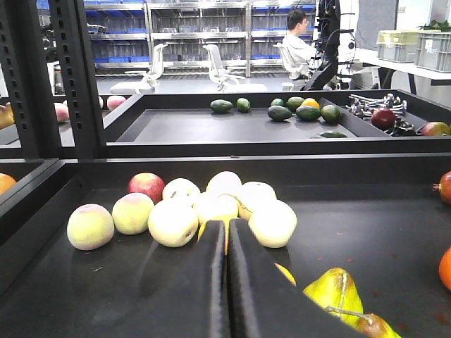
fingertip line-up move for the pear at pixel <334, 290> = Right 12.8 centimeters and down 21.4 centimeters.
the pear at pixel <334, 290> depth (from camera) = 40.1 centimeters.
